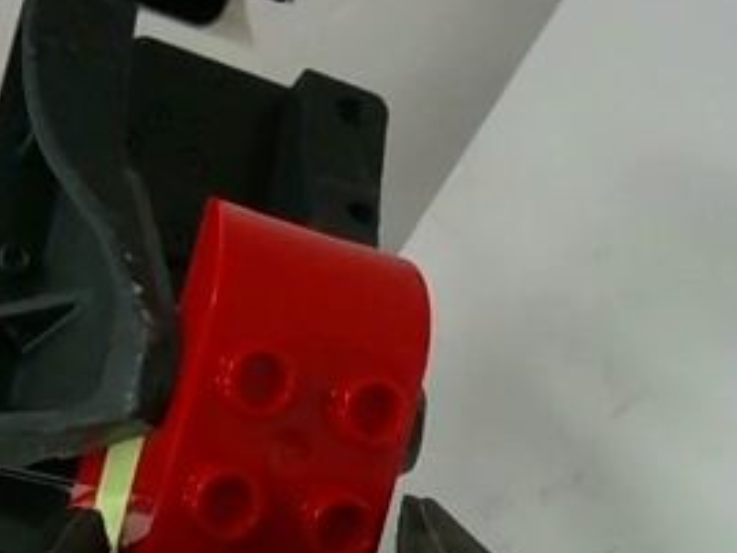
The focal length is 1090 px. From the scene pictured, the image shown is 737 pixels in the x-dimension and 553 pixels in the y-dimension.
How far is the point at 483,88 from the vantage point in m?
0.769

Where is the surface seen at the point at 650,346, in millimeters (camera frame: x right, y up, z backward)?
(117, -30, -459)

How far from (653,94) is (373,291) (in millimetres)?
442

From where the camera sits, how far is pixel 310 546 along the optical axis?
0.131 m

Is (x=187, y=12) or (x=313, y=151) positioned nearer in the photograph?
(x=313, y=151)

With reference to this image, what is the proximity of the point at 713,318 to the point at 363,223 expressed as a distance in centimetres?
24.9

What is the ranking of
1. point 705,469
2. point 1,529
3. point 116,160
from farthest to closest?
point 705,469, point 1,529, point 116,160

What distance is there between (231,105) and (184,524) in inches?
5.52

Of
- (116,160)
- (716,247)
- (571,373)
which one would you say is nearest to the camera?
(116,160)

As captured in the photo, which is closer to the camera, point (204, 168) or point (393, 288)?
point (393, 288)

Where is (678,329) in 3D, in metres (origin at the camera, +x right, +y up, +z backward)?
(0.125, -0.023, -0.450)

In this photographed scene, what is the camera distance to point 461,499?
20.44 inches

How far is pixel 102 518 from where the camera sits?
0.470 feet

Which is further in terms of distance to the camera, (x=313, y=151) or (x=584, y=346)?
(x=584, y=346)

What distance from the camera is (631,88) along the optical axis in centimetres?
57.2

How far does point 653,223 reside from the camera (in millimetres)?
500

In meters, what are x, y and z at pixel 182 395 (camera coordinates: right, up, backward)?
(-0.023, -0.015, -0.133)

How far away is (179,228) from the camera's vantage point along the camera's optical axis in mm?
234

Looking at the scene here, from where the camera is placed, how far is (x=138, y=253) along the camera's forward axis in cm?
16.1

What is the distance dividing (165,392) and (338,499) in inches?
1.03

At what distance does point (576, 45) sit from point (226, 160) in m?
0.441

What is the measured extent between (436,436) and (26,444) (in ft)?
1.353

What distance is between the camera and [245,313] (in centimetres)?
13.5
